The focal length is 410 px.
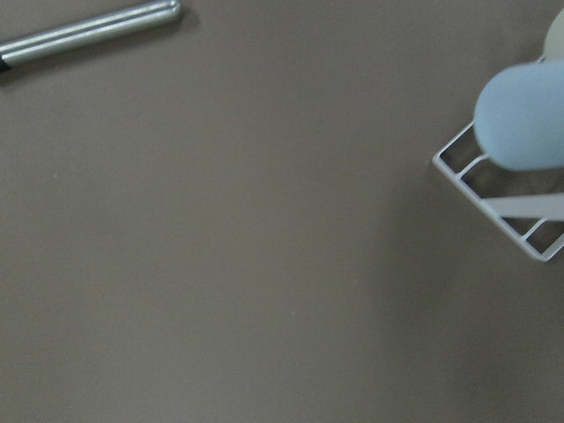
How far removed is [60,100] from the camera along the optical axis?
1.186 feet

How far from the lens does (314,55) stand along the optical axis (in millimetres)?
354

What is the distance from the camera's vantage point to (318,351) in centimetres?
36.1

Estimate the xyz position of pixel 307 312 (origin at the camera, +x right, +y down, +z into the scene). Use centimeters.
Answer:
(2.3, 8.7, 36.1)

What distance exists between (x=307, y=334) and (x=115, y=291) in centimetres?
17.5

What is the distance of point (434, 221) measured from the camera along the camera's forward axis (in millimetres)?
349

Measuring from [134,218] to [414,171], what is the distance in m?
0.25

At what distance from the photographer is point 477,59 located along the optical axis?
1.112ft

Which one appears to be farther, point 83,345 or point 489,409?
point 83,345

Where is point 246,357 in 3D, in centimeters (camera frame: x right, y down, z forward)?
(-3.2, 12.8, 36.5)

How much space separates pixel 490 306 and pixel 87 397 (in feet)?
1.20

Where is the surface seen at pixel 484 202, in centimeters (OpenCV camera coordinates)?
(16.4, -1.0, 33.3)

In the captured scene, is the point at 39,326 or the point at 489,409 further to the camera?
the point at 39,326

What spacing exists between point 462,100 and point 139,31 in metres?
0.28

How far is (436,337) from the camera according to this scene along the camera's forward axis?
0.36 metres

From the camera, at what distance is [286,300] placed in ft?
1.19

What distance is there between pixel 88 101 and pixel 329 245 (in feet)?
0.81

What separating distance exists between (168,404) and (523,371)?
30.9cm

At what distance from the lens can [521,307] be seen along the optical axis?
0.34 meters

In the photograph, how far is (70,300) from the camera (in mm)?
369
